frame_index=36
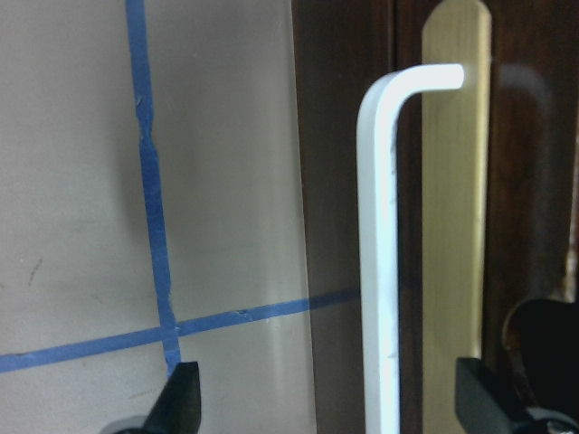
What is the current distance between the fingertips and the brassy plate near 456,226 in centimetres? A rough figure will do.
7
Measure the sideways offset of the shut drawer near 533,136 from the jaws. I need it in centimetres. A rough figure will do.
5 to the right
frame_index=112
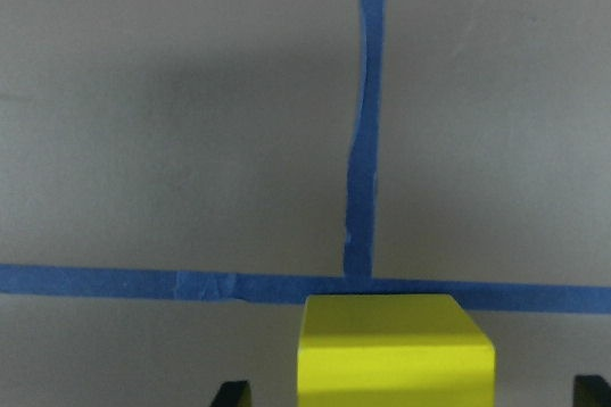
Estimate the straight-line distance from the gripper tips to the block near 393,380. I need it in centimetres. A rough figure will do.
3
